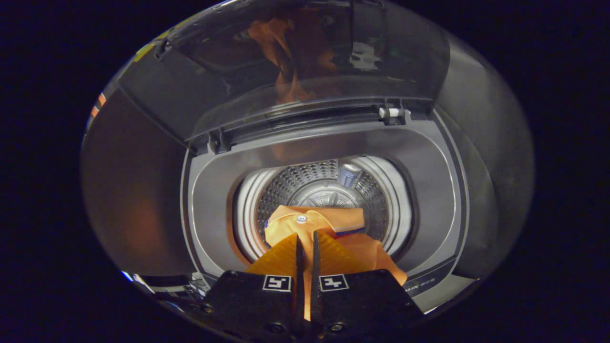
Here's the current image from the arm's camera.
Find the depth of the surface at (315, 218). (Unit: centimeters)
About 14.8 cm.
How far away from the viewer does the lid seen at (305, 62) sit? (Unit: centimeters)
The depth is 10.7 cm.
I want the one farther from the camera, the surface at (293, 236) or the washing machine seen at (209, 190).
It would be the washing machine seen at (209, 190).
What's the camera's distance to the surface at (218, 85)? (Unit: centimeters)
Close to 11.1 cm.
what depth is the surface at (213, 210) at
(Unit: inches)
Its depth is about 7.4 in.
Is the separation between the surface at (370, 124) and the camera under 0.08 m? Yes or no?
No
